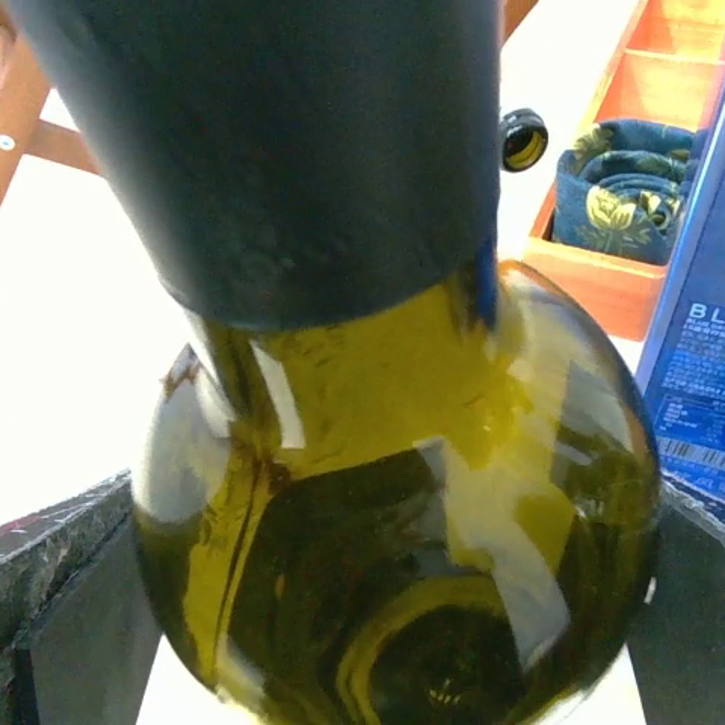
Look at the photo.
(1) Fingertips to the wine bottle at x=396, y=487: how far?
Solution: approximately 2.8 in
